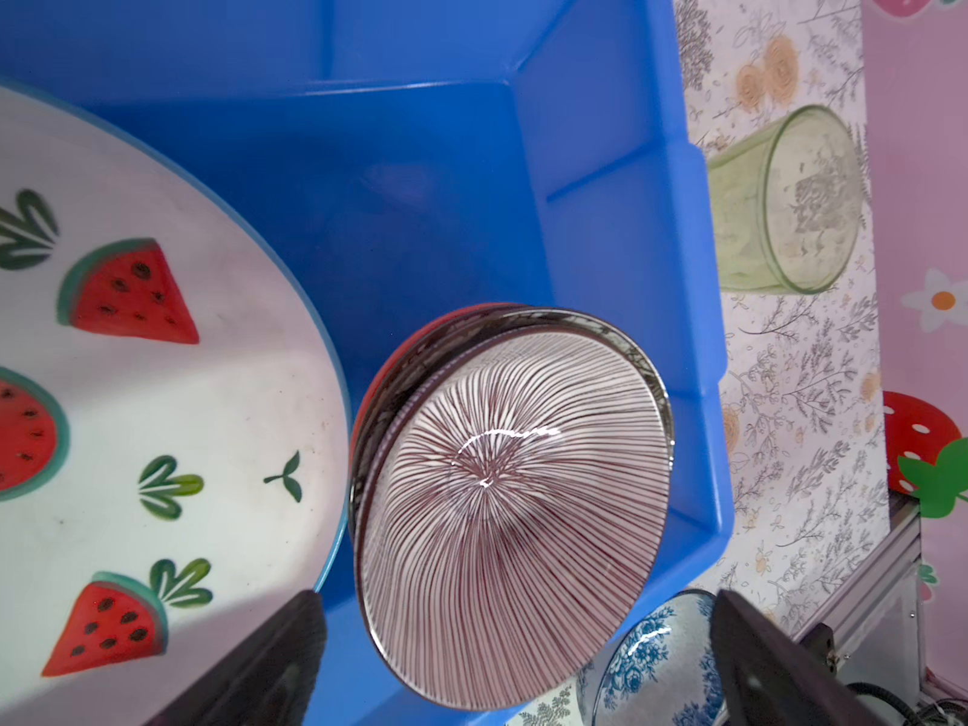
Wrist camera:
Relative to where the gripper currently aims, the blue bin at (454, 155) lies 31 mm to the left and 91 mm up.
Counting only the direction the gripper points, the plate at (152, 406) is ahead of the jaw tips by 60 mm.
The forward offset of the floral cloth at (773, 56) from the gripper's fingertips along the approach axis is 314 mm.
